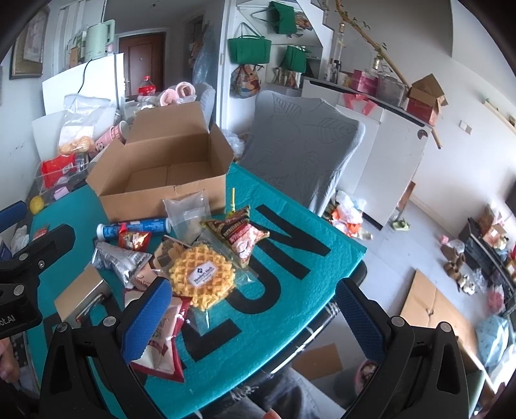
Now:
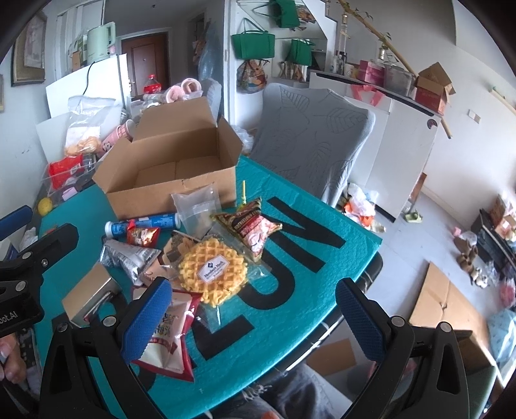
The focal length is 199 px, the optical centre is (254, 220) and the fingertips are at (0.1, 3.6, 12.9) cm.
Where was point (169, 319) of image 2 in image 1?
[160, 321]
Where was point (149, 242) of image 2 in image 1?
[140, 246]
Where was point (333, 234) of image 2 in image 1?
[319, 242]
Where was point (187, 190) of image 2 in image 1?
[178, 196]
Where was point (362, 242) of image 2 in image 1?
[347, 251]
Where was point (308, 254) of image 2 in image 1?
[294, 261]
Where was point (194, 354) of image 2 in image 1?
[184, 356]
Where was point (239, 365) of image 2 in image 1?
[227, 366]
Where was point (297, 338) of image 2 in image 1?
[282, 342]
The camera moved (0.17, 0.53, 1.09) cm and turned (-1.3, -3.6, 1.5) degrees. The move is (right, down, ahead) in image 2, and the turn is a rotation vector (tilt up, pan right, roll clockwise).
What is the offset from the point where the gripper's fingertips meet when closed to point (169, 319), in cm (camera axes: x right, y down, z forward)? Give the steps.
In image 1: (160, 321)
Lens distortion: too large to triangulate
Estimated depth ≈ 18.9 cm
Right of the camera ≈ -9.5 cm
Down from the camera ≈ 11.2 cm
Offset = (right, down, depth) - fingertips = (-9.5, 11.2, 18.9) - (0.1, 3.6, 12.9) = (-9.6, 7.6, 6.0) cm
Would closing now pinch that exact spot? no
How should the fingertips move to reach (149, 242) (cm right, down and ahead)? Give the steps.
In image 1: (140, 246)
Lens distortion: too large to triangulate
Estimated depth ≈ 27.7 cm
Right of the camera ≈ -16.3 cm
Down from the camera ≈ 3.4 cm
Offset = (right, down, depth) - fingertips = (-16.3, 3.4, 27.7) - (0.1, 3.6, 12.9) = (-16.4, -0.2, 14.8) cm
Would closing now pinch that exact spot? no
